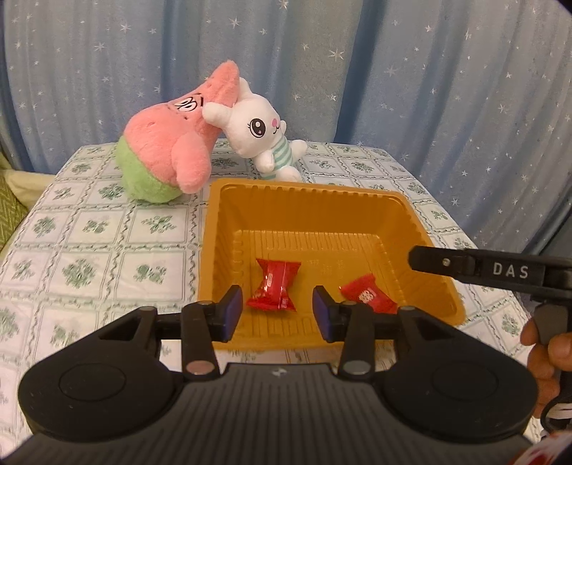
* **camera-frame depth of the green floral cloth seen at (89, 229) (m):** 0.309
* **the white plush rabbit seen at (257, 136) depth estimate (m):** 0.366
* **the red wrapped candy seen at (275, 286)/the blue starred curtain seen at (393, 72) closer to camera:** red wrapped candy
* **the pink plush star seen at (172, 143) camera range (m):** 0.310
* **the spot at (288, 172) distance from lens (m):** 0.411
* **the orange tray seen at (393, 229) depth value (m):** 0.355
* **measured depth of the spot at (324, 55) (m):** 0.487
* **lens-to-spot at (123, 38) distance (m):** 0.476
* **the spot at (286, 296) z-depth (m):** 0.258
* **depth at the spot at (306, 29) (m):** 0.466
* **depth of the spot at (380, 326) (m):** 0.088
